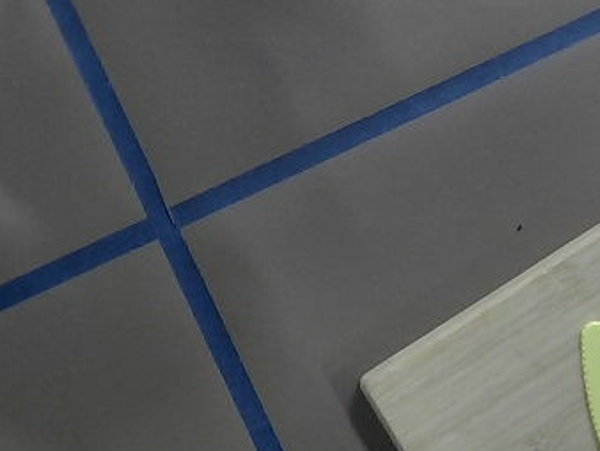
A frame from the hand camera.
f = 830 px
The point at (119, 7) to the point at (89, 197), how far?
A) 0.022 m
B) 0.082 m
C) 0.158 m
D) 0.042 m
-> B
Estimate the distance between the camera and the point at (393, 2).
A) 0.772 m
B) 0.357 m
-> B
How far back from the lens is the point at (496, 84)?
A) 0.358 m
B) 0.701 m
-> A
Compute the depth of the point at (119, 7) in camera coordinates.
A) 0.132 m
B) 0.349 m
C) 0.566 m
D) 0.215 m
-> B
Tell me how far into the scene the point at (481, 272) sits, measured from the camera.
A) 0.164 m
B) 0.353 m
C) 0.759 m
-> B
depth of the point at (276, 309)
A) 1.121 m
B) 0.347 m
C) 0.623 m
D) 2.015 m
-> B
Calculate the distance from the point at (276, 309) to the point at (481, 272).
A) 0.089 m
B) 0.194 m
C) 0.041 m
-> A
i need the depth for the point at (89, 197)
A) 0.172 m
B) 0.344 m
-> B
